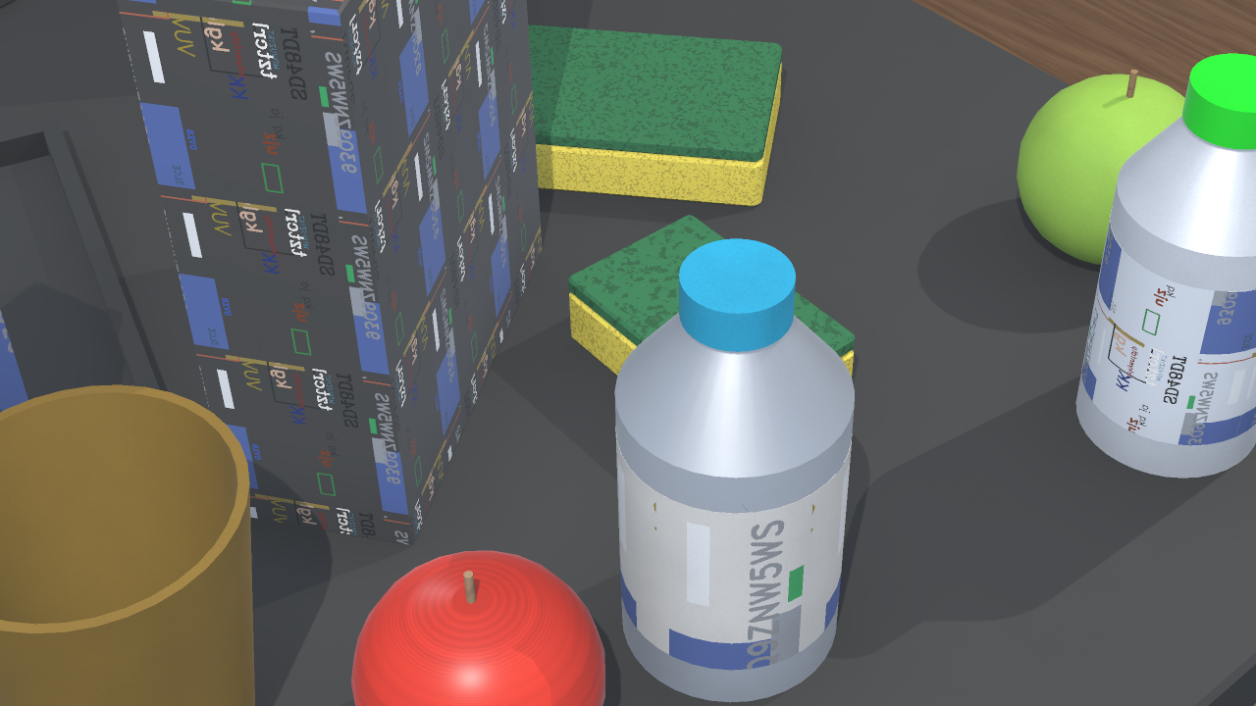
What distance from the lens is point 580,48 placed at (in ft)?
2.550

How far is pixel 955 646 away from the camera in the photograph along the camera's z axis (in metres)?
0.586

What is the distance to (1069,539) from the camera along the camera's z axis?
24.28 inches

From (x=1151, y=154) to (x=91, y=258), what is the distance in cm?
37.0

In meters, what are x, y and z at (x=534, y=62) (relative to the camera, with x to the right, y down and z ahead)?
(-0.037, -0.114, 0.771)

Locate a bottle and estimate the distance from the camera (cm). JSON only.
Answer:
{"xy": [732, 482], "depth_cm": 51.1}

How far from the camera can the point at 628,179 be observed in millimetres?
744

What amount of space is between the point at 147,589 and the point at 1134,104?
36.7 cm

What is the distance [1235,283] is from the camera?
1.904ft

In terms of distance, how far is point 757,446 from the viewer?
1.669 ft

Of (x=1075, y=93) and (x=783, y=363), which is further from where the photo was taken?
(x=1075, y=93)

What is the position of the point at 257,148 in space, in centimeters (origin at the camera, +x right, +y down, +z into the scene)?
(-9.9, -5.5, 52.4)

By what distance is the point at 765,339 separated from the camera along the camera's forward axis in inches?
19.79

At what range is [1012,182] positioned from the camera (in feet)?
2.470

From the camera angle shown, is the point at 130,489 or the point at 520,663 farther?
the point at 130,489

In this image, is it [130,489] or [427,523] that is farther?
[427,523]

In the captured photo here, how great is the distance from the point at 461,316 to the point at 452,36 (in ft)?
0.321

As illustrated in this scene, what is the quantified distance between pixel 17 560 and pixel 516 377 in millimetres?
194
